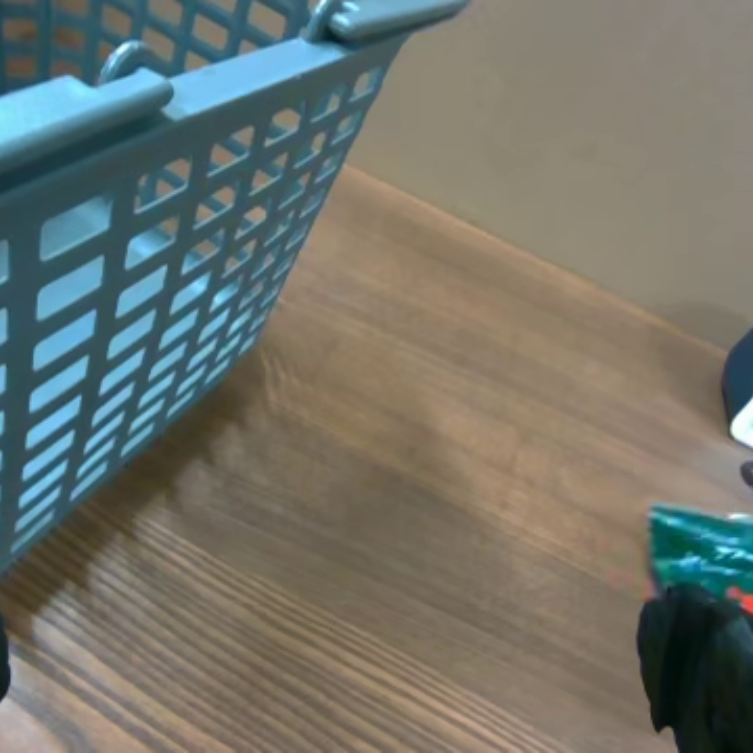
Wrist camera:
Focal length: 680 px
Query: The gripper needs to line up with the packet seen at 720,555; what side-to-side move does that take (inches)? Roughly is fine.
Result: Right by 10 in
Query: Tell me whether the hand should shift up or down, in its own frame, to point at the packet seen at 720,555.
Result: Down
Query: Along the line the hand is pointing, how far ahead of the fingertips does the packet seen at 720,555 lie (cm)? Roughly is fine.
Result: About 28 cm
